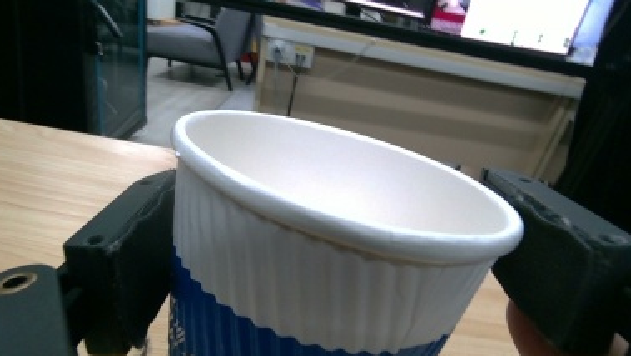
- point column 110, row 165 distance to camera: 0.31 m
- point column 390, row 105 camera range: 1.42 m
- point column 95, row 185-point column 373, row 118 closer to camera: point column 95, row 185
- depth offset point column 170, row 85 relative to point column 500, row 5: 1.40 m
- 3D dist point column 373, row 118 to point column 500, row 5: 0.78 m
